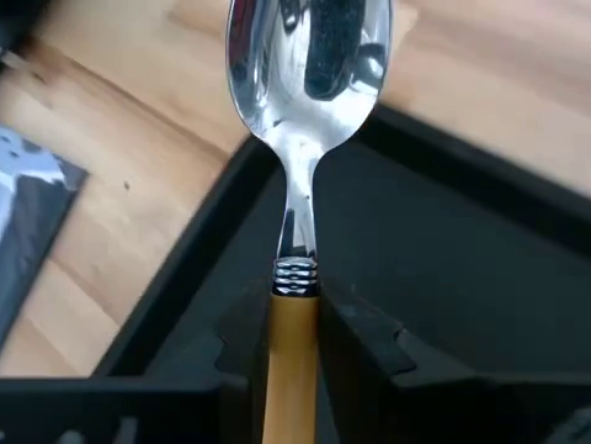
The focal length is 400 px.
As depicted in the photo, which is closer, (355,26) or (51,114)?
(355,26)

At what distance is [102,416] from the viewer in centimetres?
3.3

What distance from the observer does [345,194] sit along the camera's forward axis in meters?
0.235

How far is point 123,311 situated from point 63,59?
8.66 inches

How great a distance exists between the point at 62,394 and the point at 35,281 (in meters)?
0.310

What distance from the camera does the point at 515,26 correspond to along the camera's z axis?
0.232m

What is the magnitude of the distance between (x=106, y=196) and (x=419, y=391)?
278 millimetres

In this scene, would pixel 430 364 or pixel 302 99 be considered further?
pixel 302 99

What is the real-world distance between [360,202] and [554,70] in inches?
4.78

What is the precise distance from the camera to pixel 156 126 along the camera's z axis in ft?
0.922

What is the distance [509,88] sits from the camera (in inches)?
8.92

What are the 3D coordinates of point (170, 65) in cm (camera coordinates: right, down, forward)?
(-9.3, -11.6, 28.8)

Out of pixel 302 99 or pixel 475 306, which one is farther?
pixel 475 306

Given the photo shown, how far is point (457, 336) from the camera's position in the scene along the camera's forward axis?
20.8 centimetres

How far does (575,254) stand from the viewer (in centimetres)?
20.1

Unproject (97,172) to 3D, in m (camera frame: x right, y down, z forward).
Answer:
(-0.150, -0.038, 0.288)

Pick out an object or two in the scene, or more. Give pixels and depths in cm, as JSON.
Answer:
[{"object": "spoon", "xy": [305, 74], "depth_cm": 10.4}]

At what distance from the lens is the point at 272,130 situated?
105 millimetres
